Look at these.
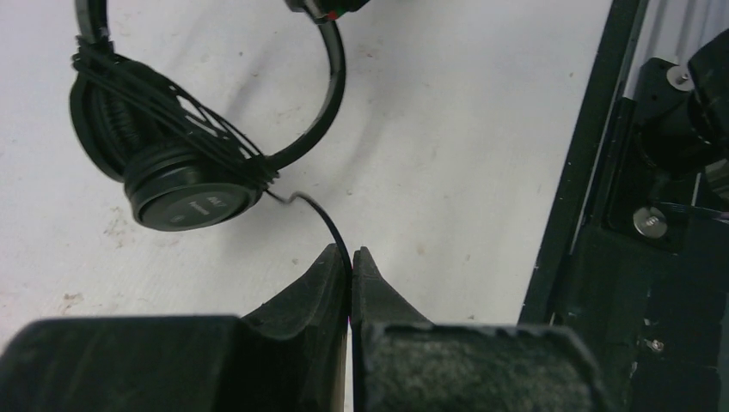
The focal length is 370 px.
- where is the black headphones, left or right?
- left
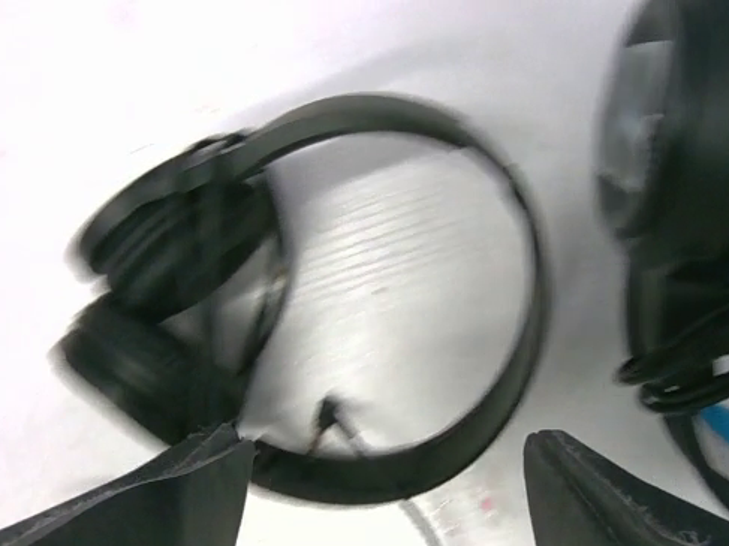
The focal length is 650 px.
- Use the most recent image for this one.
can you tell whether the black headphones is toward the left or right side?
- left
